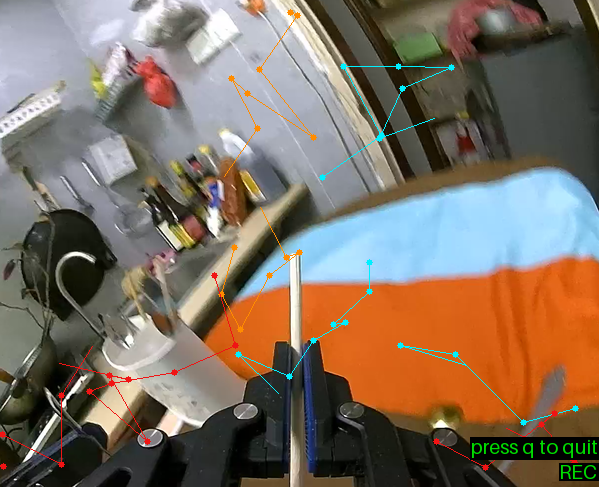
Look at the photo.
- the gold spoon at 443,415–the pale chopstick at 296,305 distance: 155 millimeters
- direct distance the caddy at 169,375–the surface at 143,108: 1039 millimeters
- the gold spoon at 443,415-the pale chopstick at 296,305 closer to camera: the pale chopstick
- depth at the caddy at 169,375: 226 millimeters
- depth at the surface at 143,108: 932 millimeters
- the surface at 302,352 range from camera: 113 millimeters
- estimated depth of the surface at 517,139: 796 millimeters
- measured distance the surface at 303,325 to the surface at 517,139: 969 millimeters
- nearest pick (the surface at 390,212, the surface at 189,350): the surface at 189,350
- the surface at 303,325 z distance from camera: 349 millimeters
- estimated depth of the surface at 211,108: 833 millimeters
